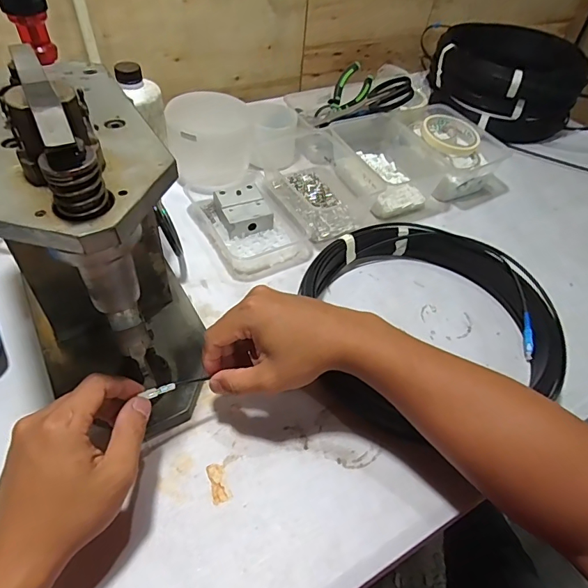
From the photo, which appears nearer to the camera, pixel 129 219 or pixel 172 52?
pixel 129 219

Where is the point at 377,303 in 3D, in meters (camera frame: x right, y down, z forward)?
(0.101, 0.011, 0.524)

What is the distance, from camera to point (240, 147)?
64.9 cm

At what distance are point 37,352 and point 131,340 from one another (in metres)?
0.166

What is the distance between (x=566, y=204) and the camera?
0.690 meters

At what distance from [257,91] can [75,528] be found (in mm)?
919

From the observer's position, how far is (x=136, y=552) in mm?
331

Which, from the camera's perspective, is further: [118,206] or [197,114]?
[197,114]

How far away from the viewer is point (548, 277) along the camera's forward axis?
1.857 feet

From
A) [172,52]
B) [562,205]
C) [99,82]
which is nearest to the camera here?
[99,82]

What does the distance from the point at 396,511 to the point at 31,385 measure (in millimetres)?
354

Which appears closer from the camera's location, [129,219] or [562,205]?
[129,219]

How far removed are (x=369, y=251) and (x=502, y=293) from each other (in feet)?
0.564

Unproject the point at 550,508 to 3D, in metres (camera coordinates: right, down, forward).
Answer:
(0.174, 0.146, 0.292)

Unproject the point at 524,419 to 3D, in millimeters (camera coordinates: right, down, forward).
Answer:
(165, 90, 307)

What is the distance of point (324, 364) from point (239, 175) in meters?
0.409

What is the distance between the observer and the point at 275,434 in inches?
15.85

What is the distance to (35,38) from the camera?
1.250 ft

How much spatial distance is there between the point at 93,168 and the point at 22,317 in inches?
11.82

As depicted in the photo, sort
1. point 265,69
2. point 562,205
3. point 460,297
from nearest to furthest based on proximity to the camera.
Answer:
1. point 460,297
2. point 562,205
3. point 265,69

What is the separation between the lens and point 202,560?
1.073ft

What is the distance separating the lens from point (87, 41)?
0.658 meters

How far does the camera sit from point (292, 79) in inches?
38.76
